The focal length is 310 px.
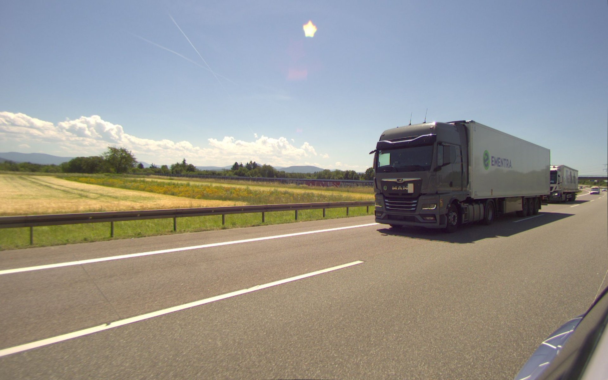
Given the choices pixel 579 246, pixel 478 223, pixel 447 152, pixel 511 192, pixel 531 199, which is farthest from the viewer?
pixel 531 199

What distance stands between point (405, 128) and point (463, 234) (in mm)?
3992

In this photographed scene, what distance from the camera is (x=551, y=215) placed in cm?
1694

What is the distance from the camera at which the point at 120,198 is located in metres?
27.8

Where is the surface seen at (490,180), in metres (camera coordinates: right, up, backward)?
(7.75, 0.23, -12.77)

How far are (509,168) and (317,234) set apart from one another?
33.7ft

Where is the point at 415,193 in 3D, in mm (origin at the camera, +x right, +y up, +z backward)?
(3938, -217, -10664)

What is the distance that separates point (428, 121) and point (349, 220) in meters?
5.50

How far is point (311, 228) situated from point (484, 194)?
7.05 m

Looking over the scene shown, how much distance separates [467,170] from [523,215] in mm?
8162

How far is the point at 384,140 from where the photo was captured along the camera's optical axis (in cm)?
1179

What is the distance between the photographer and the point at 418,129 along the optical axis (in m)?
10.9

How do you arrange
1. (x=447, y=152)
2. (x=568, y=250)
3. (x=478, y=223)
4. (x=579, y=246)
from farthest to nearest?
(x=478, y=223), (x=447, y=152), (x=579, y=246), (x=568, y=250)

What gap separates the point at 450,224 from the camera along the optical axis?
1049 centimetres

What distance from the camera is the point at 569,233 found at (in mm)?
10145

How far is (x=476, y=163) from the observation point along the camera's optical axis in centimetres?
1188

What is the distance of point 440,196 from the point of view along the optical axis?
10.2m

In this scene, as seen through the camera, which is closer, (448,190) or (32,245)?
(32,245)

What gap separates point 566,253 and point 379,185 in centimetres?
584

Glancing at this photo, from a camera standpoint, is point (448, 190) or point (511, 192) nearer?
point (448, 190)

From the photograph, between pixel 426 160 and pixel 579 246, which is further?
pixel 426 160

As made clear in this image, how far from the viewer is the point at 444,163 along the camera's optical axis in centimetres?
1065

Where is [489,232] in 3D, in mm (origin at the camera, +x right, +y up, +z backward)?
(6258, -1471, -10369)
